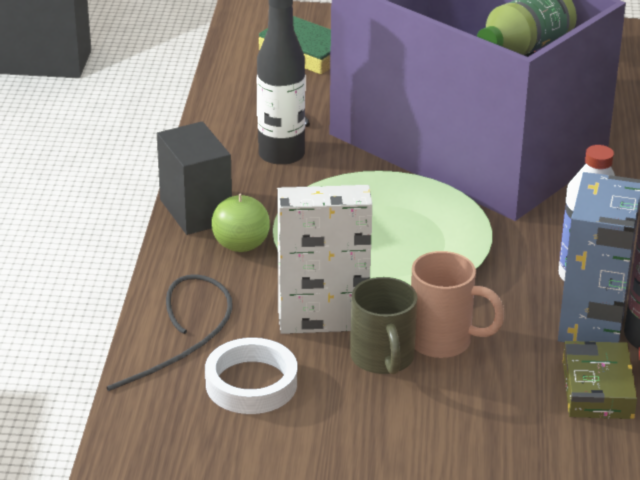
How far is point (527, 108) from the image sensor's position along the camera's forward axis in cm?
199.8

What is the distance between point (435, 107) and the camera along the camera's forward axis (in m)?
2.093

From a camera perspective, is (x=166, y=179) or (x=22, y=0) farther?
(x=22, y=0)

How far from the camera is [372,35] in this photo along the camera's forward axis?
211.3 centimetres

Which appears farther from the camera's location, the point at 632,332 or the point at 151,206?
the point at 151,206

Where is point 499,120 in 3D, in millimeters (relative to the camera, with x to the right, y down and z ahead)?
(212, -141, 2031)

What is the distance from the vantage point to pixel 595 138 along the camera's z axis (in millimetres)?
2164

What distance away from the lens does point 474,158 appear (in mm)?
2086

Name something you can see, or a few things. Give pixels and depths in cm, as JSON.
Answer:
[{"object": "mug", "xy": [383, 325], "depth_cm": 180.8}]

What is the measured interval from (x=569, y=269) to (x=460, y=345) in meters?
0.145

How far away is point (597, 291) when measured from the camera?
184.3 cm

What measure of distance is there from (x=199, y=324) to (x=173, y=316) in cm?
3.1

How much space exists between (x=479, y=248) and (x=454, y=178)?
14.5 centimetres

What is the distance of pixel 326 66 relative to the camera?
7.793ft

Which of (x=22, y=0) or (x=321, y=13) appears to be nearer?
(x=321, y=13)

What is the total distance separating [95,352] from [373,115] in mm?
1014

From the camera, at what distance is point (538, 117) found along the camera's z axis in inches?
79.81

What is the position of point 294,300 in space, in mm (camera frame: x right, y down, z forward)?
(-28, 66, 1875)
